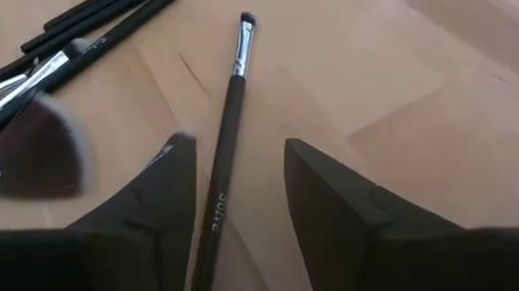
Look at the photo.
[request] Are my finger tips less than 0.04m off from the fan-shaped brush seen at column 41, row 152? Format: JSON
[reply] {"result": false}
